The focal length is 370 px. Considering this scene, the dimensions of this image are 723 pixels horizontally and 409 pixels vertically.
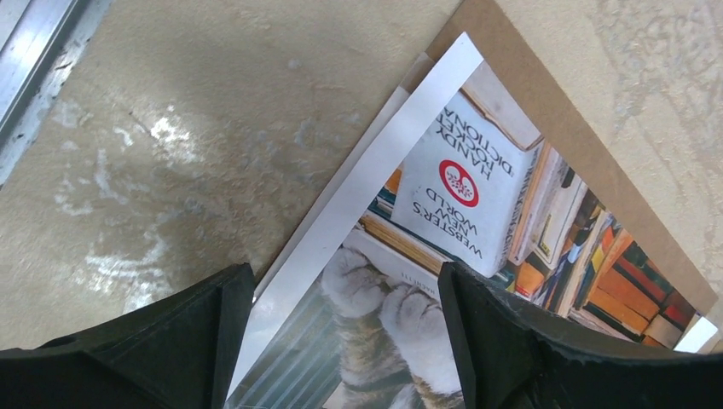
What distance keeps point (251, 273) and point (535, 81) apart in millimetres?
157

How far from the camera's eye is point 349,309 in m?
0.169

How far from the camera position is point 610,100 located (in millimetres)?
196

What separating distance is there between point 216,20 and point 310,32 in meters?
0.033

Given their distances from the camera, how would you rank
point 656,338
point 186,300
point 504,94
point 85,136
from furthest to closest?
1. point 656,338
2. point 504,94
3. point 85,136
4. point 186,300

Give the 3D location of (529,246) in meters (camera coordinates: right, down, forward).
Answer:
(0.088, 0.021, 0.197)

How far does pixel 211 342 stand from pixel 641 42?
248 millimetres

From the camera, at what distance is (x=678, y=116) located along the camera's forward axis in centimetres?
21.8

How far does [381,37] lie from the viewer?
0.145 m

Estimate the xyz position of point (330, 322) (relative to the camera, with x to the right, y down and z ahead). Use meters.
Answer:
(-0.017, 0.052, 0.168)

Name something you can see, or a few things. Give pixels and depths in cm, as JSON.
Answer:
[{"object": "white mat", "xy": [375, 170], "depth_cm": 15.5}]

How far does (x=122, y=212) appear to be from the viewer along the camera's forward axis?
0.131 meters

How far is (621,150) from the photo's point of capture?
8.18 inches

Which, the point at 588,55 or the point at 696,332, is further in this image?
the point at 696,332

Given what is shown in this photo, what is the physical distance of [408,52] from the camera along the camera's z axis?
0.150m

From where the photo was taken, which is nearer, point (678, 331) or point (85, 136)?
point (85, 136)

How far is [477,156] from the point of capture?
0.562 feet

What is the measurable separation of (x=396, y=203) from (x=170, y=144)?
92mm
